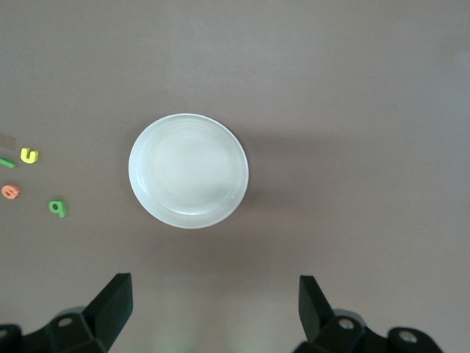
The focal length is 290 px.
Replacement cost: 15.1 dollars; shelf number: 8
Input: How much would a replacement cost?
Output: 15.1 dollars
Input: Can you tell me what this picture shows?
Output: A round white plate sits on a plain greyish-beige surface, with a few small colourful letter-shaped pieces to the left and two black gripper fingers at the bottom.
Input: I'm trying to aim at the beige plate at (189, 170) — tell me the sideways and up/down shift.
Output: Translate 6.9 cm to the left and 3.3 cm up.
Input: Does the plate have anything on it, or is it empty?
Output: The plate is empty.
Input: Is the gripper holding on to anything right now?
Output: No, nothing
